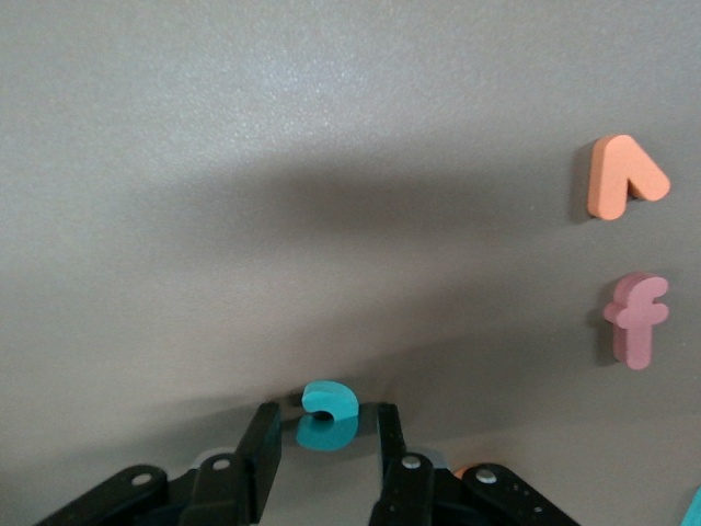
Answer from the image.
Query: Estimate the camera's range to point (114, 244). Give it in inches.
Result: Around 5.4 inches.
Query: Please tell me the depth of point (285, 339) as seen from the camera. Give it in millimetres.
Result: That's 148 millimetres.
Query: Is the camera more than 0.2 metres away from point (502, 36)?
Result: No.
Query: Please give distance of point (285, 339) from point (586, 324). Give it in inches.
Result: I get 4.2 inches.
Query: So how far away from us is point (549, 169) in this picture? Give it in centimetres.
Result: It's roughly 13.5 centimetres from the lens.
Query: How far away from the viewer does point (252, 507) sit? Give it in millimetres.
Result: 123 millimetres from the camera.
